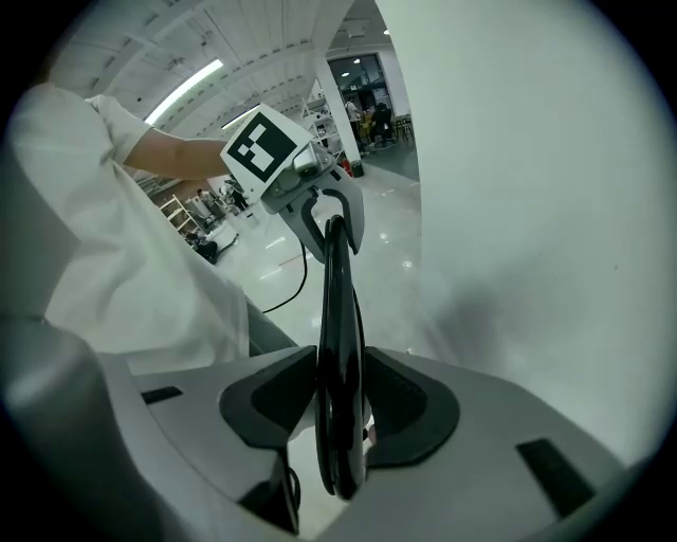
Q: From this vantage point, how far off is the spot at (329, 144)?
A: 3.151 m
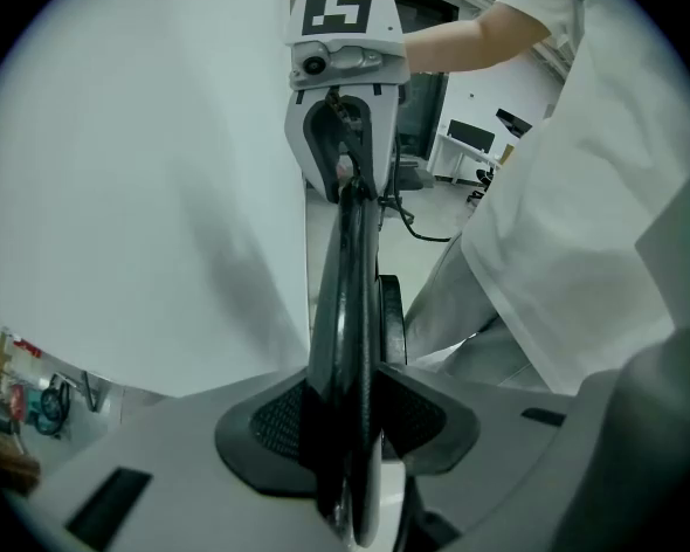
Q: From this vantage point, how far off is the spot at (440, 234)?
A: 1.693 m
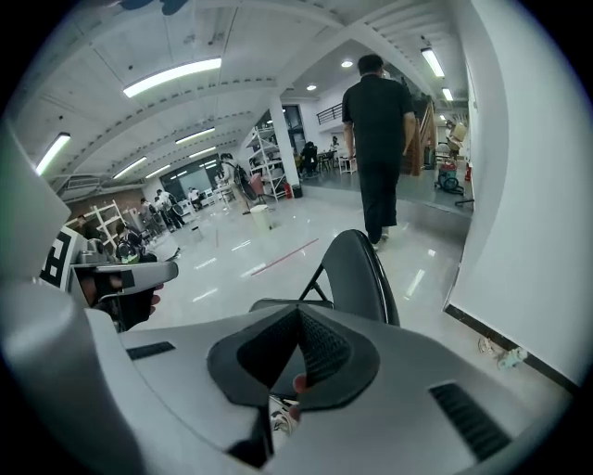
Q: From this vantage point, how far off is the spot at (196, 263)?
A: 1.910 m
